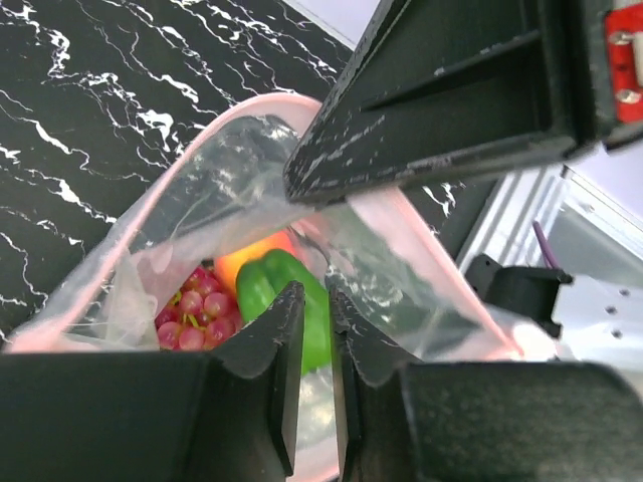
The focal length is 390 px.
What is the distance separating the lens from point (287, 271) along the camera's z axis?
28.2 cm

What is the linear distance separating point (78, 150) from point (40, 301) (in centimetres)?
16.5

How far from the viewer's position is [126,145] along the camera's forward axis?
17.01 inches

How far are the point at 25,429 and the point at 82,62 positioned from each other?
1.763 ft

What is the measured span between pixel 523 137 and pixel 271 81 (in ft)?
1.528

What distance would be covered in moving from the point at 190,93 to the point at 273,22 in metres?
0.165

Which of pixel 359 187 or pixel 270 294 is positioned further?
pixel 270 294

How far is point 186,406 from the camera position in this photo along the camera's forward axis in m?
0.038

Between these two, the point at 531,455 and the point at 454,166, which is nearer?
the point at 531,455

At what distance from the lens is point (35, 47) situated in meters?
0.446

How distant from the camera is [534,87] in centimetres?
8.8

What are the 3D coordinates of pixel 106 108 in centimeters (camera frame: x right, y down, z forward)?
(-24.5, -15.4, 44.0)

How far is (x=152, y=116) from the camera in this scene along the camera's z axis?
44.9 centimetres

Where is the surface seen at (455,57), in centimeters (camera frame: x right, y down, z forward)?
(3.3, -4.7, 9.8)

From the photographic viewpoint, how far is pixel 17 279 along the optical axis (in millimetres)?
368

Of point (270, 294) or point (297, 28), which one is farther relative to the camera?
point (297, 28)

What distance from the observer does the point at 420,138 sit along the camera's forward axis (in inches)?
4.09
